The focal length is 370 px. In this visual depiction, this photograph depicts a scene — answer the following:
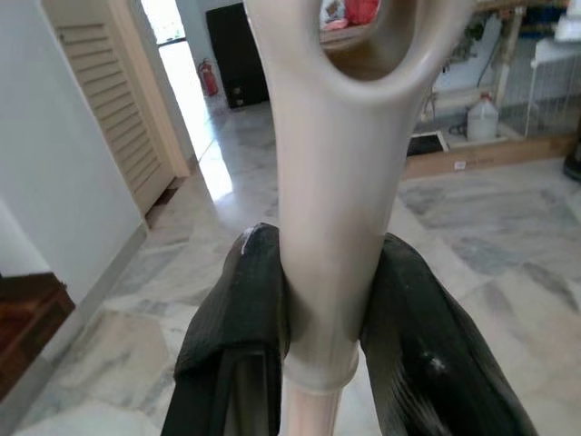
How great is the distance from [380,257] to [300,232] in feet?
0.085

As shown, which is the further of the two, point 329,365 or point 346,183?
point 329,365

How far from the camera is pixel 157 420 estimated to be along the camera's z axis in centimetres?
90.0

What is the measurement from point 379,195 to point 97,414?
44.52 inches

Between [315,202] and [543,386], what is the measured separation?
1.026m

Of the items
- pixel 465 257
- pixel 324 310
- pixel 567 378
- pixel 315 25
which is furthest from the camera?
pixel 465 257

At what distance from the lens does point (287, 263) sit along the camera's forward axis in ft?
0.245

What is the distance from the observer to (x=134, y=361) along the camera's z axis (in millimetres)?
1065

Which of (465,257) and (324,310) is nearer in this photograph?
(324,310)

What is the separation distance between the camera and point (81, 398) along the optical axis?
38.99 inches

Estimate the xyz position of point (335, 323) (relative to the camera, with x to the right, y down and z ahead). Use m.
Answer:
(0.010, 0.023, 0.081)

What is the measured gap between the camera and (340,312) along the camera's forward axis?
0.079 metres

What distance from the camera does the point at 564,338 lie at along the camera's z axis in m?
0.891

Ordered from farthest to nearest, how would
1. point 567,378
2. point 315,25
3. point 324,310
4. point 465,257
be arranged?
point 465,257
point 567,378
point 324,310
point 315,25

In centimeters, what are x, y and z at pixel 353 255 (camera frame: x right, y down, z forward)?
(1.2, 0.7, 6.9)

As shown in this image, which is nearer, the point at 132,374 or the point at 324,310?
the point at 324,310

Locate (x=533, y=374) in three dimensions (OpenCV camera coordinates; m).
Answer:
(0.559, 0.362, 0.848)

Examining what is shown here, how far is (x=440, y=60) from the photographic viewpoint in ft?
0.201

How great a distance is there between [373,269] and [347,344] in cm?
2.4

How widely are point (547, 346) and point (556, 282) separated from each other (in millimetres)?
221

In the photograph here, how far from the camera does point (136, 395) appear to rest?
96.6cm

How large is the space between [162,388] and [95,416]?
0.168m

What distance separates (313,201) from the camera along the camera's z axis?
63 millimetres
